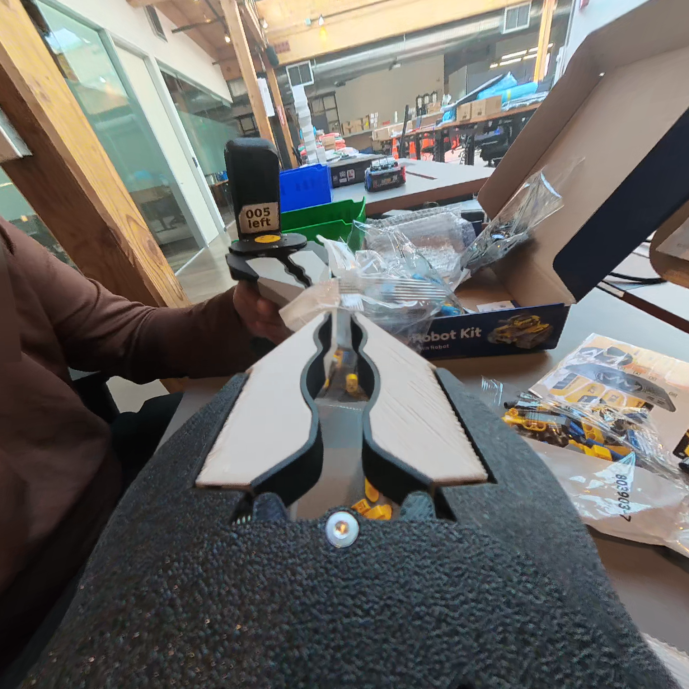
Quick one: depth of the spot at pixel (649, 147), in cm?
~27.9 cm
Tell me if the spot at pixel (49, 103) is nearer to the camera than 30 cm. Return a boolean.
false
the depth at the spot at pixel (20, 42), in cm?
~66.0 cm
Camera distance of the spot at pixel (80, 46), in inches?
~114.9 in
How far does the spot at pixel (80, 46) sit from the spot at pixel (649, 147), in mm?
~4866 mm
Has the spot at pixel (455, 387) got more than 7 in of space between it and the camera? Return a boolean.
false
